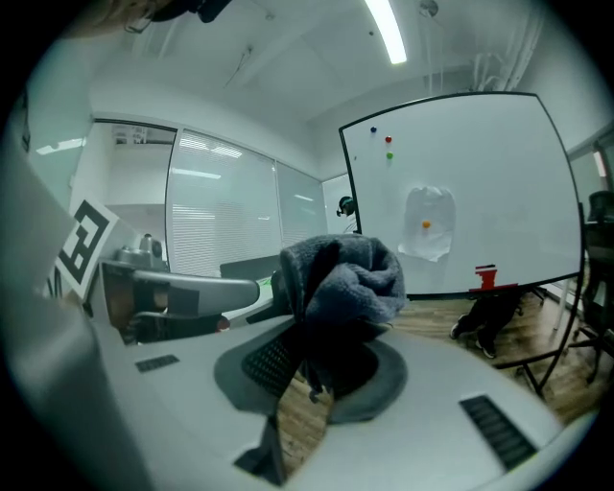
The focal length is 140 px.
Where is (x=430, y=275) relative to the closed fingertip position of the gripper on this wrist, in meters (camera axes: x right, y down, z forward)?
(0.482, 0.063, 0.381)

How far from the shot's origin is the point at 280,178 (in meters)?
1.961

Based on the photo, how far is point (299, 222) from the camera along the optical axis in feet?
7.328

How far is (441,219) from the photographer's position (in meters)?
0.445

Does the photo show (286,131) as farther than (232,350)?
Yes

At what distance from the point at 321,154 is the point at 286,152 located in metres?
1.015

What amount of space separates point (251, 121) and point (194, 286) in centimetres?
240.5

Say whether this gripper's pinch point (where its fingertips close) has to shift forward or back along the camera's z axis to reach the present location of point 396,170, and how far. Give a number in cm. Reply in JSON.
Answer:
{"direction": "forward", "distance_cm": 42.4}

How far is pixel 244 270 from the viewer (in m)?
1.436

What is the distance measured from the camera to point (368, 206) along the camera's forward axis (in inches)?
24.34

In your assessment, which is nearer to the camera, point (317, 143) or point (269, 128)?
point (269, 128)

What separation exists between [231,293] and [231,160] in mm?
1841

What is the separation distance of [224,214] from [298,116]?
8.485 ft

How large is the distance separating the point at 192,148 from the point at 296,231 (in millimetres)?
1667

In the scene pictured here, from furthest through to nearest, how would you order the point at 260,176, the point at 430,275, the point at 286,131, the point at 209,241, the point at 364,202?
the point at 286,131 > the point at 260,176 > the point at 209,241 > the point at 364,202 > the point at 430,275

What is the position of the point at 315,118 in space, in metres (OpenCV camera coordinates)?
(0.047, -2.734, 2.479)

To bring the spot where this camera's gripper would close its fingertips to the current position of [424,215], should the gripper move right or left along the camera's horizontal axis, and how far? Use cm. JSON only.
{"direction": "right", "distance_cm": 44.8}

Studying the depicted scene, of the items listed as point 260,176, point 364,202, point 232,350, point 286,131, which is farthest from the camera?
point 286,131

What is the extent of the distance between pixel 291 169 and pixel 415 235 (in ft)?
7.118

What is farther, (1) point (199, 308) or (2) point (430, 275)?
(2) point (430, 275)

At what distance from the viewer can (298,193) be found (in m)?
2.265

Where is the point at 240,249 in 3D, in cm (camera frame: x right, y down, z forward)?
(-77.3, 3.0, 144.6)

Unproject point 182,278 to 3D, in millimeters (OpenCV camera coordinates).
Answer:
(-91, 22, 80)

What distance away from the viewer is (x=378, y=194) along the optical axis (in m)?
0.589

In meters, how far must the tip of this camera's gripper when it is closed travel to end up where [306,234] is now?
2.249

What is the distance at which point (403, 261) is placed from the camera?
549 millimetres

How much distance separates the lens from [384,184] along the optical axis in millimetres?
570
